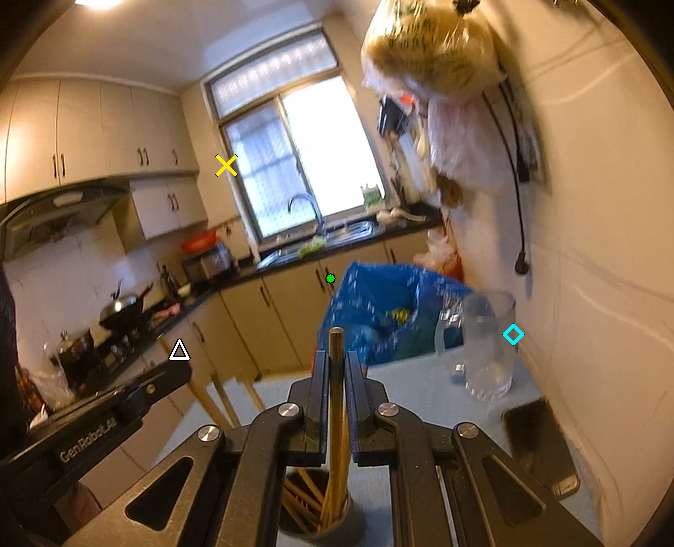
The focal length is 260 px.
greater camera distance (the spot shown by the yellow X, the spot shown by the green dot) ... The spot shown by the yellow X.
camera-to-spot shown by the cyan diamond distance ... 0.287 meters.
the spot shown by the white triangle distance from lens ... 1.173 meters.
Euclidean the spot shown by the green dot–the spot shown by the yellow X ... 1.339 meters.
